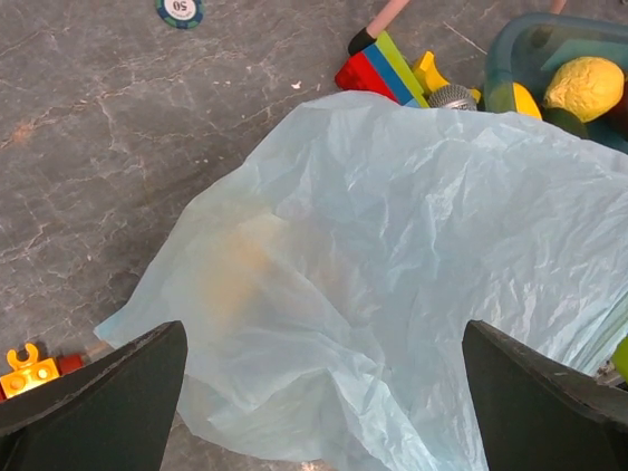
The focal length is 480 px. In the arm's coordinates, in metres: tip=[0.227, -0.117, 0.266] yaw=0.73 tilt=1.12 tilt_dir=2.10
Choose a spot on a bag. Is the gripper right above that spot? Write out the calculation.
Bag: pixel (340, 234)
Where the gripper would land: (240, 346)
Error right in the image ≈ 0.060 m
Error up in the image ≈ 0.068 m
Image right, in the arm's axes = (cos(yaw), sin(yaw)) = (cos(0.73), sin(0.73)) = (0.745, 0.667)
Image up, in the arm's axes = (-sin(yaw), cos(yaw)) = (-0.667, 0.745)
Move = error right * image right + error up * image up = 0.060 * (0.745, 0.667) + 0.068 * (-0.667, 0.745) = (-0.001, 0.091) m
New position = tip + move = (0.227, -0.117) + (-0.001, 0.091) = (0.226, -0.026) m
Length of the move = sqrt((-0.001)^2 + 0.091^2) = 0.091 m
Lined up (within 0.02 m)? 0.091 >= 0.02, so no
